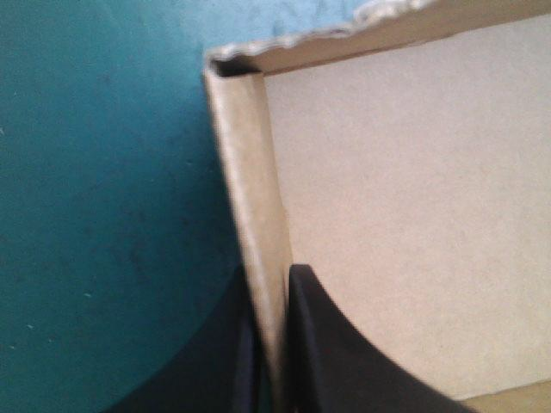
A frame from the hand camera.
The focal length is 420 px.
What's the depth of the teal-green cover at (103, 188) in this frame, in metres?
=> Close to 0.179 m.
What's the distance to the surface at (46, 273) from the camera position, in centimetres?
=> The depth is 18.5 cm.
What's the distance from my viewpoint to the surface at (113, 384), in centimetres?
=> Roughly 19.8 cm from the viewpoint.
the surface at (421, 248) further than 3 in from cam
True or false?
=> true
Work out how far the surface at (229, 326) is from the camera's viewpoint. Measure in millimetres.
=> That's 84 mm.
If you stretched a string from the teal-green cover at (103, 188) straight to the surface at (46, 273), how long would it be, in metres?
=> roughly 0.045 m
